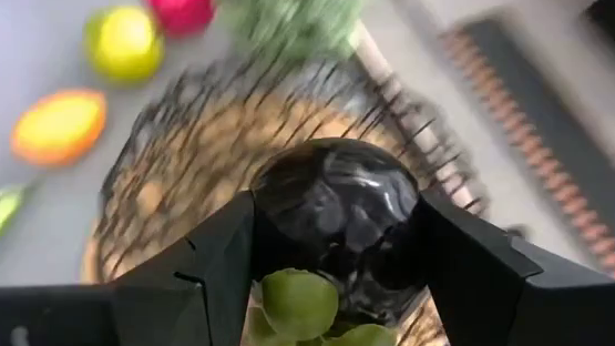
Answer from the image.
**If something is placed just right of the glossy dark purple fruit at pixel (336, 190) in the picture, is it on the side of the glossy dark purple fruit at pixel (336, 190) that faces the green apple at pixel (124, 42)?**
no

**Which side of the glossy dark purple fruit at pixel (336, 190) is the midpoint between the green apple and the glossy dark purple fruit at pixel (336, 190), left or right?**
left

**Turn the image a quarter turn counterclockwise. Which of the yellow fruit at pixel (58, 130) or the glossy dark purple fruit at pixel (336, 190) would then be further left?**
the yellow fruit

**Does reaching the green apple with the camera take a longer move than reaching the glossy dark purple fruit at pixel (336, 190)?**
yes

